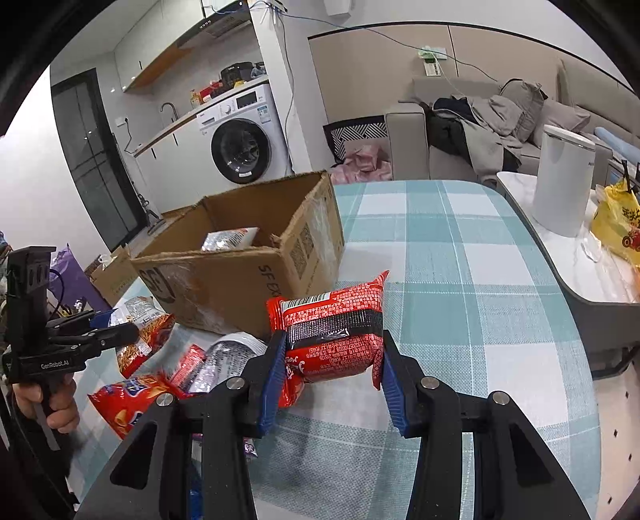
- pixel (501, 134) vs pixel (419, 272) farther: pixel (501, 134)
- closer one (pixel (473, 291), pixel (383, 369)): pixel (383, 369)
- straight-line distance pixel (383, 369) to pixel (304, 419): 4 in
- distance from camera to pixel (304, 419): 6 in
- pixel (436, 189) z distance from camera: 15 in
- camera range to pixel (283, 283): 6 in
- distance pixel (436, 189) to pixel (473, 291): 9 in
